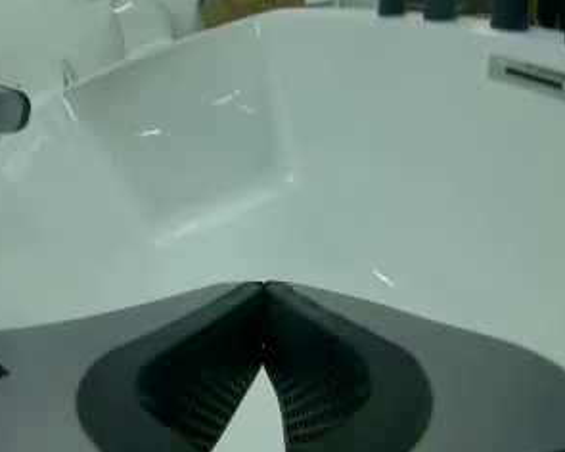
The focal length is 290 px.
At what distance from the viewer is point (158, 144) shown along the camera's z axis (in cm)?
71.7

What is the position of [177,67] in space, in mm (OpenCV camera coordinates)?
(-278, -402, 652)

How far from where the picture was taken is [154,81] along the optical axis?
25.43 inches

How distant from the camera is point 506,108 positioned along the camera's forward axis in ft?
0.907

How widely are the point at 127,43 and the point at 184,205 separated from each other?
1826mm

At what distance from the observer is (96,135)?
2.119ft

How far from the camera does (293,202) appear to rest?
79.7 centimetres

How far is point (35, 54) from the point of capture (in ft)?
5.352

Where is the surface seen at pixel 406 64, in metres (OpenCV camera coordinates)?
(0.190, -0.229, 0.369)

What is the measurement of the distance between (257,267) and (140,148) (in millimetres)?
433

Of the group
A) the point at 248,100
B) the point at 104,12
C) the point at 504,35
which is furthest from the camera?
the point at 104,12

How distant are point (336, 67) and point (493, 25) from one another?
1.020 feet

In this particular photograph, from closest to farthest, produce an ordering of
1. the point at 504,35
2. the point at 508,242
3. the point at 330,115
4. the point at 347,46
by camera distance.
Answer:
1. the point at 504,35
2. the point at 508,242
3. the point at 347,46
4. the point at 330,115

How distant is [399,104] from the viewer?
0.420 metres

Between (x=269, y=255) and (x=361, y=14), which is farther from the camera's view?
(x=269, y=255)

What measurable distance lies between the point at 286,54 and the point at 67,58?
230.8cm

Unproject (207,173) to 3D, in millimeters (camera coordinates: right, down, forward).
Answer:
(-210, -143, 794)

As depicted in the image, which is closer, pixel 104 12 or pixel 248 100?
pixel 248 100

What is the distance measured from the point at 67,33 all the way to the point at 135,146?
210.3 centimetres

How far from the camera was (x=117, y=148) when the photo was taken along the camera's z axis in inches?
26.84

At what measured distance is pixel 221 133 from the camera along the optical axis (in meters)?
0.763

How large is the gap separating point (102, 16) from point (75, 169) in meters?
2.128

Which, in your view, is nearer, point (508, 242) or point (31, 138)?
point (508, 242)
